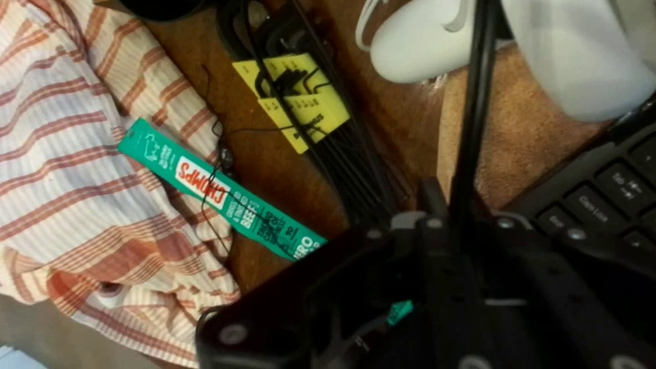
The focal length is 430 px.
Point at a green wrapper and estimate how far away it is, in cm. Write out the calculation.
Position in the image: (239, 214)
Endpoints: (211, 208), (231, 179)
Apparent size = sqrt((231 - 211)^2 + (208 - 179)^2) = 35 px
Physical size ≈ 2.7 cm
Depth = focal length * physical size / apparent size = 430 * 2.7 / 35 = 33.2 cm
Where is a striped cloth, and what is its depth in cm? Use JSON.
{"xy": [63, 152], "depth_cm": 31.1}
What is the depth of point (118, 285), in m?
0.350
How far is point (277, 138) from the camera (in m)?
0.302
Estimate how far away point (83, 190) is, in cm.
30.6
